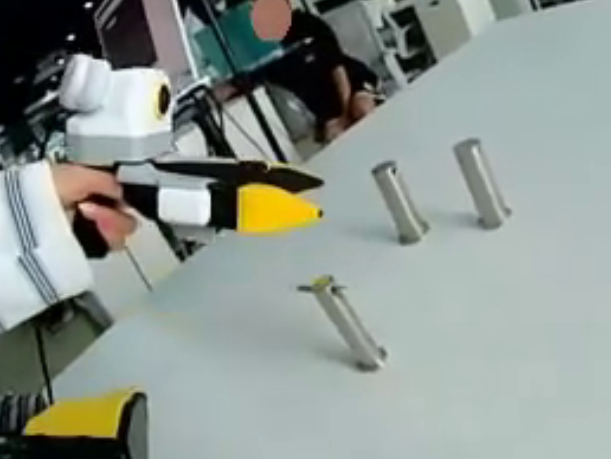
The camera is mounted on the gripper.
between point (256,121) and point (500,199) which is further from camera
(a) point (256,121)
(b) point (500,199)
(a) point (256,121)
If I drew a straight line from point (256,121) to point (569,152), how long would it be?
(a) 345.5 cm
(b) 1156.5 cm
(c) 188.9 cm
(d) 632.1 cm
(c) 188.9 cm
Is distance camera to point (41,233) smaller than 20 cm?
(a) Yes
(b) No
(b) No
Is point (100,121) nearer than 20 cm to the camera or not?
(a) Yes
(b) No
(b) No
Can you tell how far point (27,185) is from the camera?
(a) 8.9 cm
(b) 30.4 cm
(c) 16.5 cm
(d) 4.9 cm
(b) 30.4 cm
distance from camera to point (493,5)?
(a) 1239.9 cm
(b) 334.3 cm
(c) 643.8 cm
(b) 334.3 cm
